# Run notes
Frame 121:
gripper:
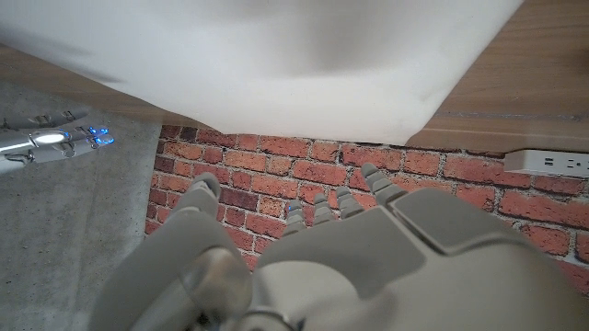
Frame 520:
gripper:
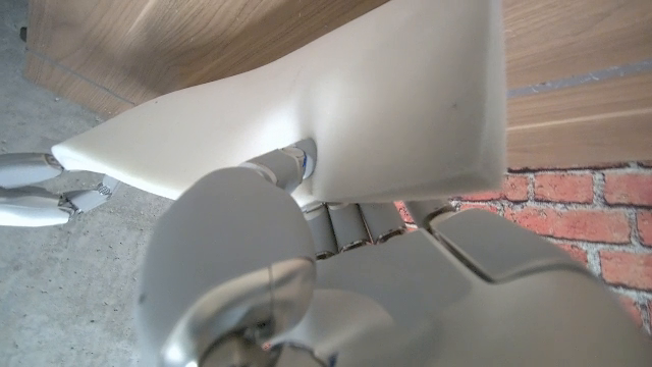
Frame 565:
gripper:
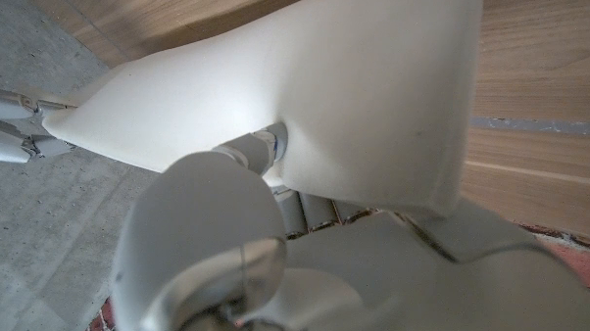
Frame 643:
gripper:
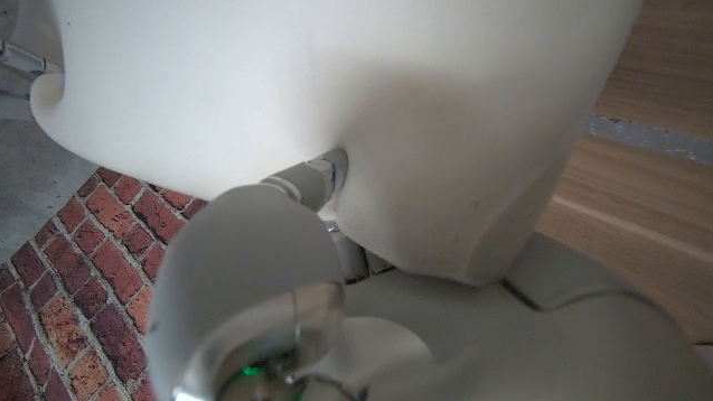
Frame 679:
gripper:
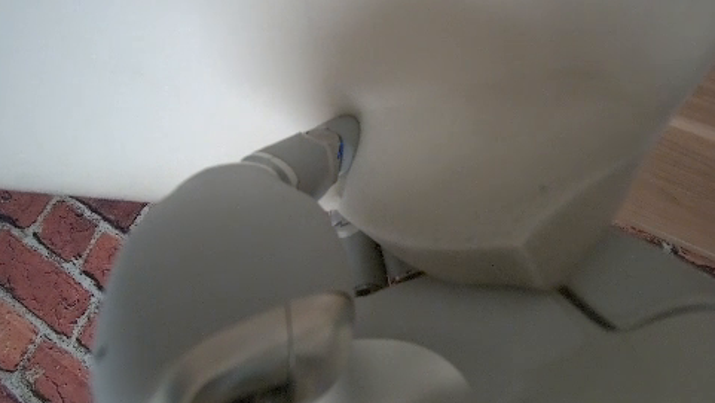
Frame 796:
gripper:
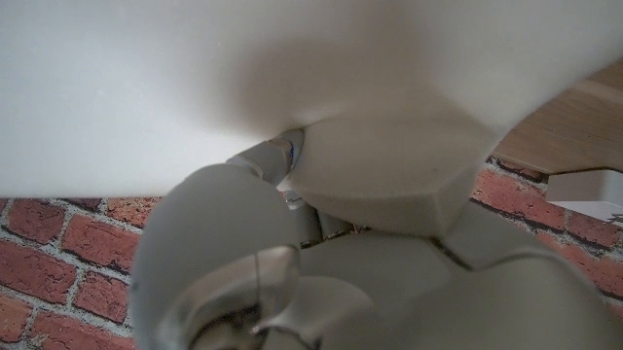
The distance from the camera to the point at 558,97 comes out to 21.8 centimeters.
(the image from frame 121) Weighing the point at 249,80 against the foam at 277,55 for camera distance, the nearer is the foam at 277,55.
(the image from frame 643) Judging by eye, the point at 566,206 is 27.7 centimeters from the camera.
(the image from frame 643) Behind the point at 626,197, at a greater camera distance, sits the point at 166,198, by 38.7 centimeters.
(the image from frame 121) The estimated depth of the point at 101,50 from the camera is 30.4 centimeters.
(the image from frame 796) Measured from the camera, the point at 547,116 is 24.5 centimeters away.
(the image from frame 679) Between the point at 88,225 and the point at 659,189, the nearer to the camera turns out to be the point at 659,189.
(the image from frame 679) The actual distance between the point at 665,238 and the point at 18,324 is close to 79.0 centimeters.
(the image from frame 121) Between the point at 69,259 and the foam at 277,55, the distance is 104.7 centimeters.
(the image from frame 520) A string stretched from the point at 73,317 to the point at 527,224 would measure 125.3 centimeters.
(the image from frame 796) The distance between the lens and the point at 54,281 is 33.1 centimeters.
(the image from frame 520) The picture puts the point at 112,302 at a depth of 76.2 centimeters.
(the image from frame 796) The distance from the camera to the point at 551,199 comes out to 35.3 centimeters.
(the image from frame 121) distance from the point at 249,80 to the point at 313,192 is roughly 44.3 centimeters
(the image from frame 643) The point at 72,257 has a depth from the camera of 59.7 centimeters.
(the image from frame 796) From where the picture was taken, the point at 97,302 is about 33.1 centimeters away.
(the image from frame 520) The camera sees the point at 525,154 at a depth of 47.5 centimeters.
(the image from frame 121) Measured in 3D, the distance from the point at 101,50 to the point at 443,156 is 77.3 centimeters.
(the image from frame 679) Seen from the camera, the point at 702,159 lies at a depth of 24.1 centimeters.
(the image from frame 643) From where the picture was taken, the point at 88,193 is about 67.3 centimeters away.
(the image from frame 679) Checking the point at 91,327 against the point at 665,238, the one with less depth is the point at 665,238.
